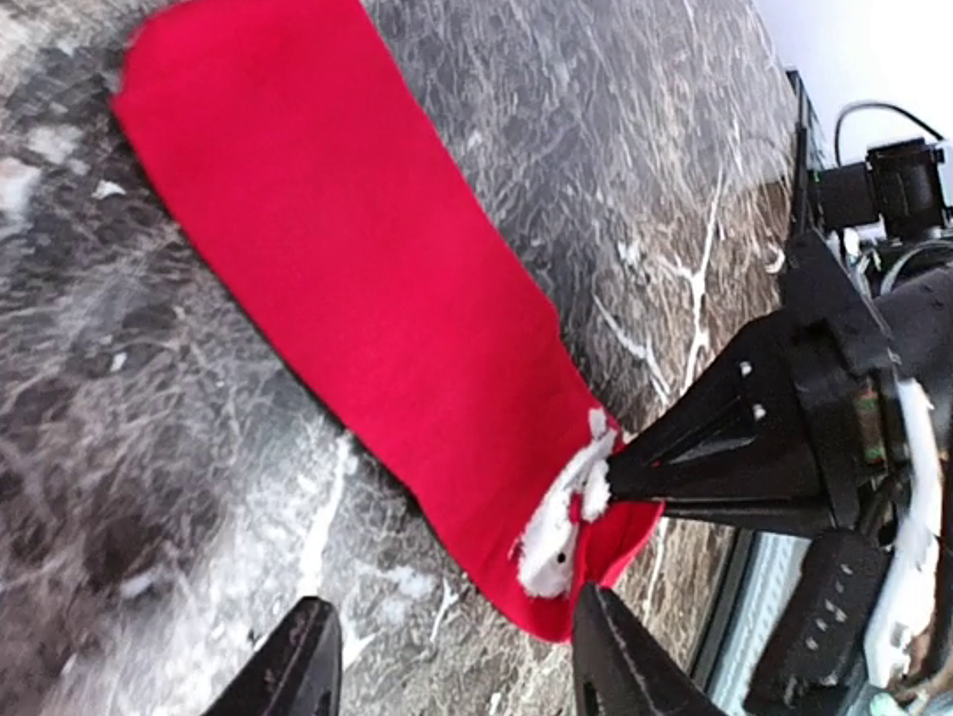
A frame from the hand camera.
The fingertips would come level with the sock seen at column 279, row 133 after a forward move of 8 cm.
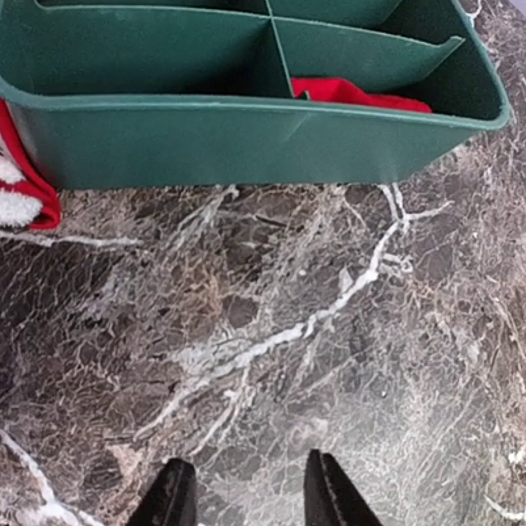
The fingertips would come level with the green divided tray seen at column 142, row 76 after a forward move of 16 cm.
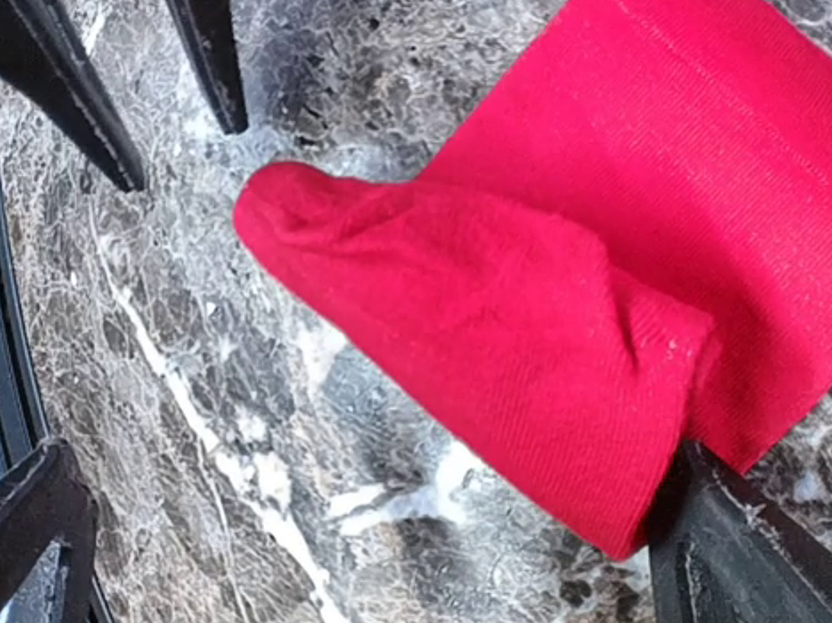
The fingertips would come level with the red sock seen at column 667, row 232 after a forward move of 3 cm.
